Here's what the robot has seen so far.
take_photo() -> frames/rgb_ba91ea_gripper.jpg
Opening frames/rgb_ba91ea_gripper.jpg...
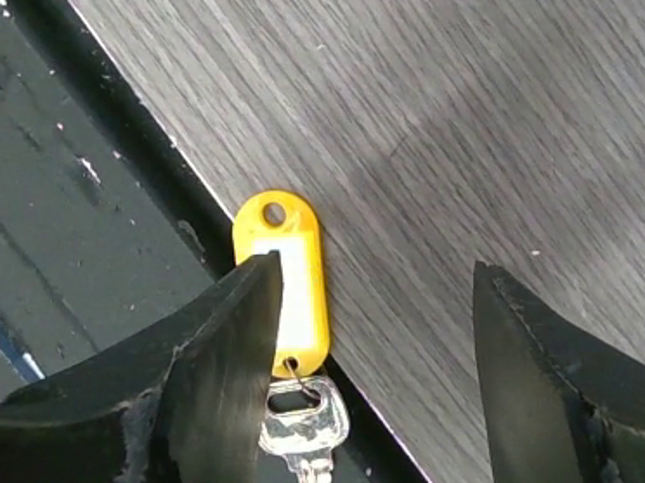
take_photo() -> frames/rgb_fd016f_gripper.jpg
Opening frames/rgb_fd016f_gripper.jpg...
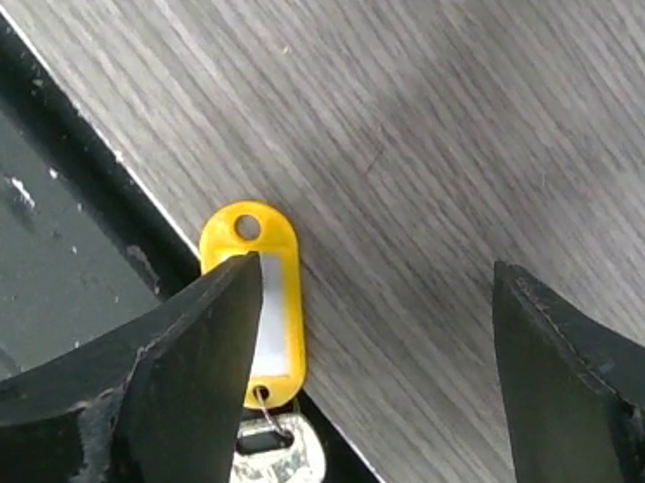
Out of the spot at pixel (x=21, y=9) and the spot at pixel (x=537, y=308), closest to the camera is the spot at pixel (x=537, y=308).
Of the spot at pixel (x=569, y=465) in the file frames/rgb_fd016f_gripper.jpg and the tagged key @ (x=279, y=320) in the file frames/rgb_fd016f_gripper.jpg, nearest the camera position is the spot at pixel (x=569, y=465) in the file frames/rgb_fd016f_gripper.jpg.
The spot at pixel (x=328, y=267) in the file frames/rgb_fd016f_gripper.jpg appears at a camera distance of 15.3 cm.
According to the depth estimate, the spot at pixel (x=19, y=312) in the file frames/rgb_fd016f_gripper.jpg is 16.4 cm from the camera.
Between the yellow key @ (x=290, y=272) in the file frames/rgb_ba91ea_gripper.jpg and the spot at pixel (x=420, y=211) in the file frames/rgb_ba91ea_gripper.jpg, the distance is 3.6 cm.
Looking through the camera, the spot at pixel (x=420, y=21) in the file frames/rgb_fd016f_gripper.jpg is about 13.9 cm away.
